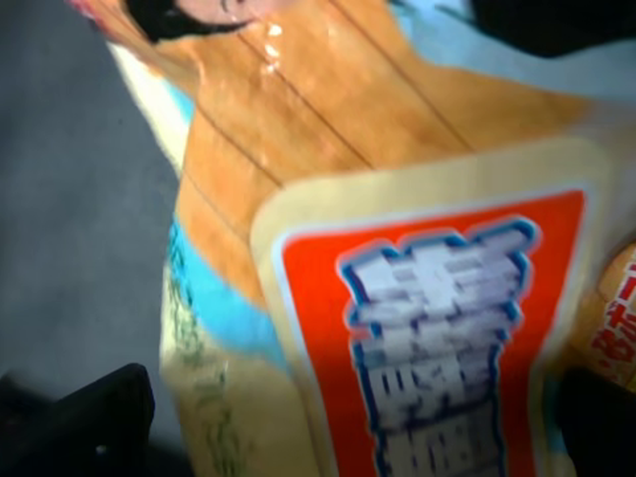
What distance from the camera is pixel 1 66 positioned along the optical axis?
138 mm

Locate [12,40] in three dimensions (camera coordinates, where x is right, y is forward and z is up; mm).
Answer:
(-92, 136, 60)

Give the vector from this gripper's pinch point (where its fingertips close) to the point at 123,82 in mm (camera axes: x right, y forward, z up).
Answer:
(-64, 37, 80)

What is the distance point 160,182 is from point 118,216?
18mm

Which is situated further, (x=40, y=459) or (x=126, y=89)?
(x=126, y=89)

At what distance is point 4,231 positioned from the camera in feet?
0.479

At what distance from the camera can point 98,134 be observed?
136 mm

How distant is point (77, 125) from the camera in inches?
5.39

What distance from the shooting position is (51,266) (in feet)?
0.475

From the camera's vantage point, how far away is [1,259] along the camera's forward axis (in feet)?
0.484

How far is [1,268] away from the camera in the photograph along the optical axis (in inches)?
5.83

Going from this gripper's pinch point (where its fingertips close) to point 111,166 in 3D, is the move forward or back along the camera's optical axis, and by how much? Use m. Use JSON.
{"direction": "forward", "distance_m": 0.042}

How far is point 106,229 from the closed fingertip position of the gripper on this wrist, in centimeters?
9.3

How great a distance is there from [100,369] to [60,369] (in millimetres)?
14

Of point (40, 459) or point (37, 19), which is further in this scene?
point (37, 19)

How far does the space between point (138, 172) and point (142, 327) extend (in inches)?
1.93

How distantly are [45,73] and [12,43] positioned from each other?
0.013m

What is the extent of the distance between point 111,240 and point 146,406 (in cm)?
6.2

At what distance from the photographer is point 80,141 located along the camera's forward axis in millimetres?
137

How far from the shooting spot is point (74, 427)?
0.241 ft

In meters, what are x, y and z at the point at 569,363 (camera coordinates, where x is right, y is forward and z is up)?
(0.052, 0.084, -0.026)

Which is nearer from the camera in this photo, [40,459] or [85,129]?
[40,459]

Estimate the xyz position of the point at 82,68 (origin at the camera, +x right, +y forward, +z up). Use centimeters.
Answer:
(-7.0, 13.4, 5.1)
